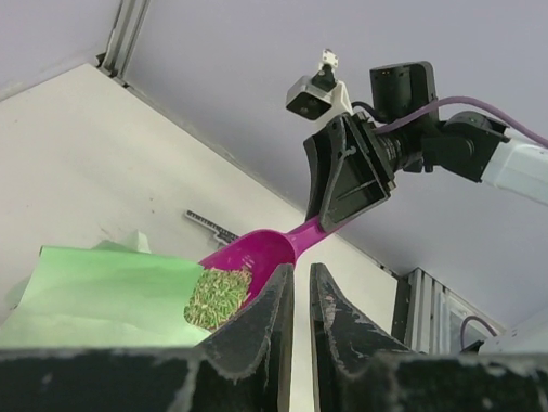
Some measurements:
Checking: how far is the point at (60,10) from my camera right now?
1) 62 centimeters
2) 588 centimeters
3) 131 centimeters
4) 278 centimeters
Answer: 1
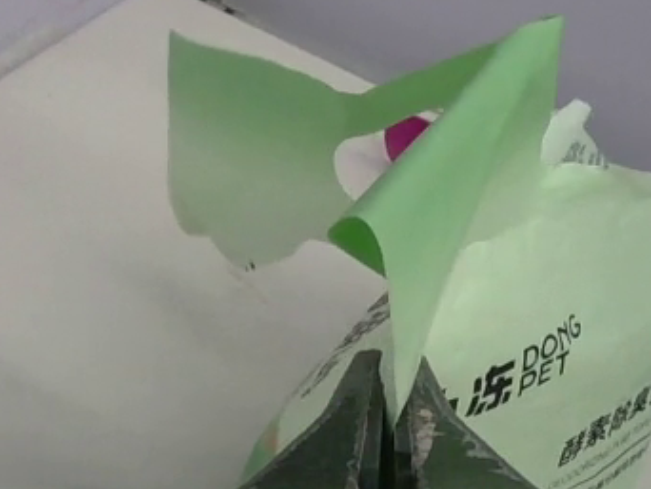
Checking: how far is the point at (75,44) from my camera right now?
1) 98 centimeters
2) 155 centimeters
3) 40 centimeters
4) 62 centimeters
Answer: 4
